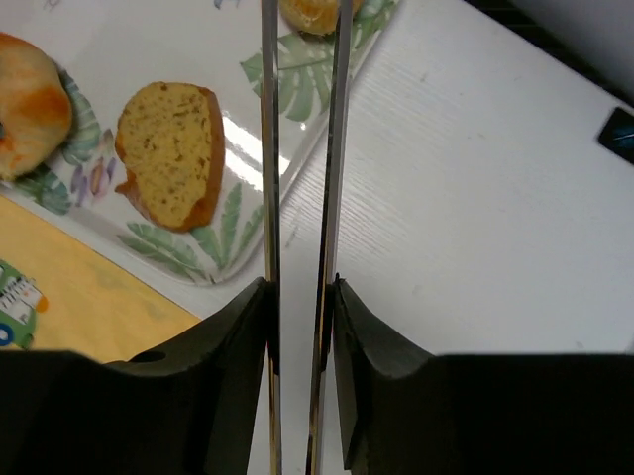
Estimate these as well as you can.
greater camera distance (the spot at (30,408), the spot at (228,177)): the spot at (228,177)
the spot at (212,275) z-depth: 12 inches
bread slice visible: yes
